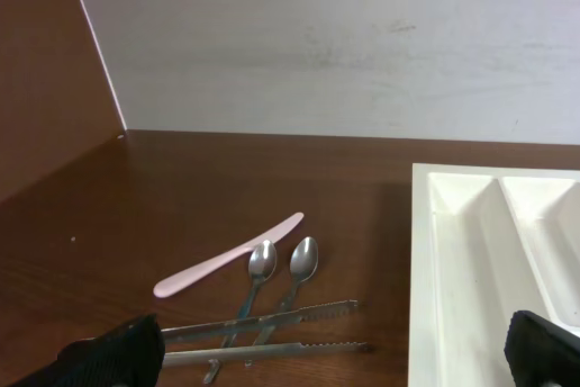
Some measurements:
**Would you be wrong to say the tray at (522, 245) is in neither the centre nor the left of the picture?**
no

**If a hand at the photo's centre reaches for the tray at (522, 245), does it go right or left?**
right

